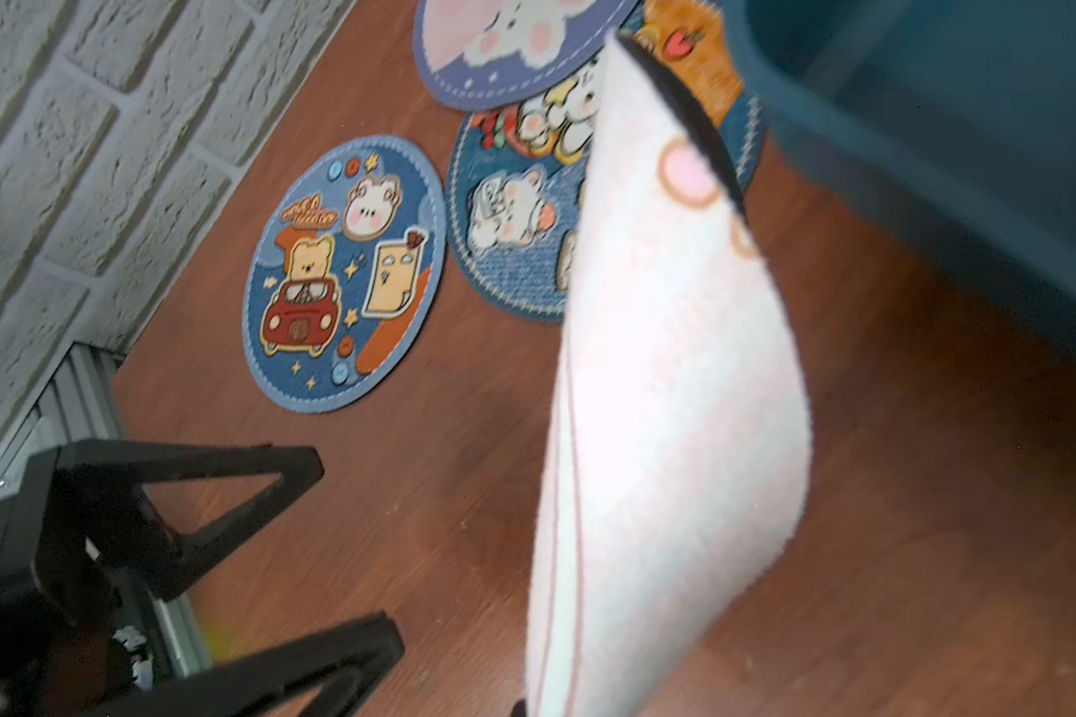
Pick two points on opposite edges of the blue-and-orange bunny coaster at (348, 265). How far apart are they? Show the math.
Actual size ~ 17.5 cm
Opposite edges: (290, 409), (399, 138)
Size in the image = sqrt((399 - 290)**2 + (409 - 138)**2) = 292 px
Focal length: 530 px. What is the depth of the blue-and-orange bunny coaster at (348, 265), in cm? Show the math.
Depth = focal length * actual size / size in the image = 530 * 17.5 / 292 = 31.8 cm
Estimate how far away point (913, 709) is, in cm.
18.0
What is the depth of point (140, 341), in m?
0.442
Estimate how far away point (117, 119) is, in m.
0.415
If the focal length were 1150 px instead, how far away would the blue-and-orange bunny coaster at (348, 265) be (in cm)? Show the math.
Depth = focal length * actual size / size in the image = 1150 * 17.5 / 292 = 68.9 cm
